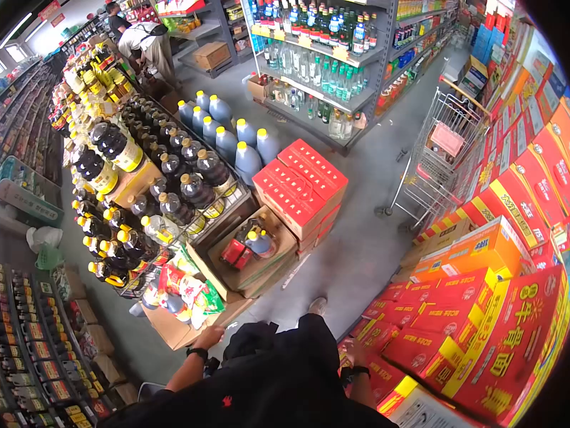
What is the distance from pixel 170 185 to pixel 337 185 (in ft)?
2.301

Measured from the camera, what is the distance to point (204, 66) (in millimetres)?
2355

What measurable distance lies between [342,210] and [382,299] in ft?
2.626

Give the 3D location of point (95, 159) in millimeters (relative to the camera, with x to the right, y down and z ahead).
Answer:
(-702, -207, 580)

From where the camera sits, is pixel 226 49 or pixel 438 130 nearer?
pixel 438 130

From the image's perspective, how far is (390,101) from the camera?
1813 mm

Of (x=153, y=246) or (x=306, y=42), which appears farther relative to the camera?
(x=306, y=42)

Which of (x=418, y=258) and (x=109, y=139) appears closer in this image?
(x=109, y=139)

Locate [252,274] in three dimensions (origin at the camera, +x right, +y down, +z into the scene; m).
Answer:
(-0.145, 0.278, 0.973)

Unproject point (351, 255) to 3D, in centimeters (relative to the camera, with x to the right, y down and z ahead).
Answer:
(54.0, 33.3, 170.0)

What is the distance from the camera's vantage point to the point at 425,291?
0.933 meters

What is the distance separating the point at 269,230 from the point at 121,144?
0.763 meters

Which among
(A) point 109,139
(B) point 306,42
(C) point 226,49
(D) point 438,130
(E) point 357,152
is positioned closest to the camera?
(A) point 109,139

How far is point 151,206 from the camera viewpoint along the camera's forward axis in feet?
2.598

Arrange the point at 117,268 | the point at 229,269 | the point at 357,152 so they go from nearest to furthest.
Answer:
the point at 117,268
the point at 229,269
the point at 357,152

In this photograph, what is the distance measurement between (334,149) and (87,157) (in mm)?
1860

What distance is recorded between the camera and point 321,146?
2.062 m

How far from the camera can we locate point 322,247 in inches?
67.59

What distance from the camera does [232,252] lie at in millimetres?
928

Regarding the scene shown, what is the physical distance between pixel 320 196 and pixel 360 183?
1.166 meters

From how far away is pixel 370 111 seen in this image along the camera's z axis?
173.0 cm

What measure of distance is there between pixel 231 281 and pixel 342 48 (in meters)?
1.426

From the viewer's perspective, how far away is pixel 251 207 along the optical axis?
1113 mm
